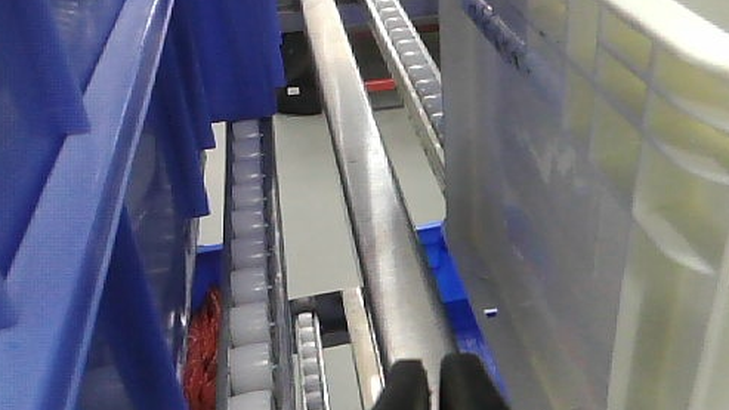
> For alignment with the roller track @ [253, 390], is a left correction of the hand required?
a) Yes
b) No
a)
> Determine how far the end effector tips are from the white bin @ [689, 273].
a) 2 inches
b) 8 inches
c) 1 inch
d) 4 inches
d)
> Is the separation between the metal rail @ [368, 197] and the tool tip below 25 inches?
a) Yes
b) No
a)
> Along the approach vector, what's the offset from the TCP to the roller track @ [253, 390]?
a) 17 inches
b) 9 inches
b)
